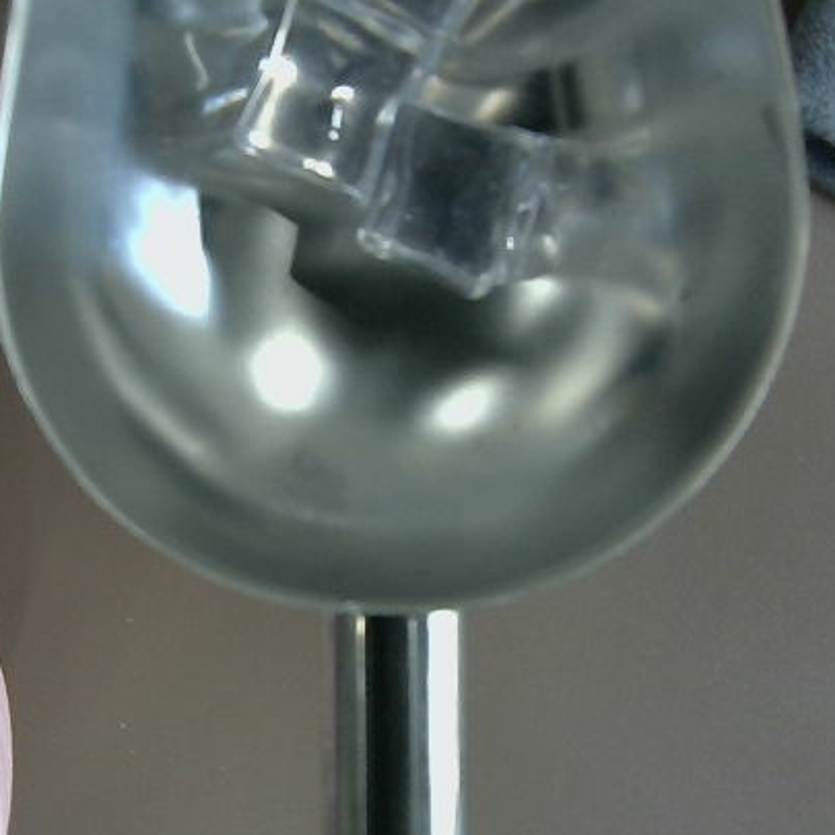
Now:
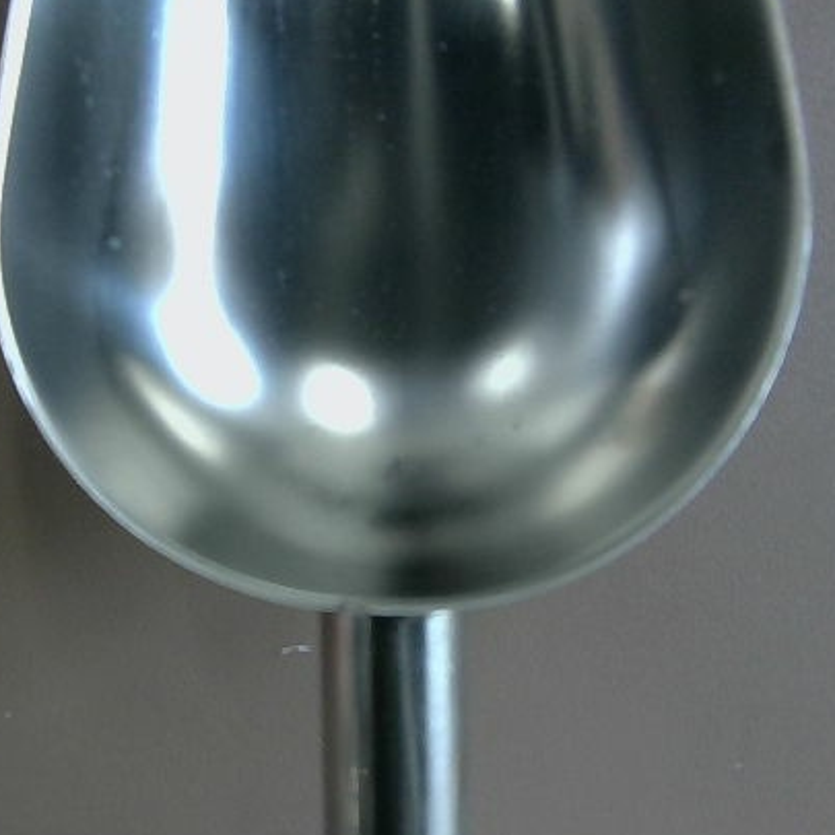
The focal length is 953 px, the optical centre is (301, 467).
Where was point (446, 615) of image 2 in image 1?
on the gripper
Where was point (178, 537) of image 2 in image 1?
moved
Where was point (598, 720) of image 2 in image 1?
out of view
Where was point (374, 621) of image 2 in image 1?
on the gripper
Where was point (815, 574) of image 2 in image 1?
out of view
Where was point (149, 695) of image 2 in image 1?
out of view
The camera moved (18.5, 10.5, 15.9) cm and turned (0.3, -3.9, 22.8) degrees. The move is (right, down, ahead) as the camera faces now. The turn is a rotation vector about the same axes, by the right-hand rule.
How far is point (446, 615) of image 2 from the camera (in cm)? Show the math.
Match in image 1: it moves with the camera, so can't triangulate
Estimated depth ≈ 11.0 cm
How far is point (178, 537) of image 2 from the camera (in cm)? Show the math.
Match in image 1: it moved, so can't triangulate
Estimated depth ≈ 11.9 cm
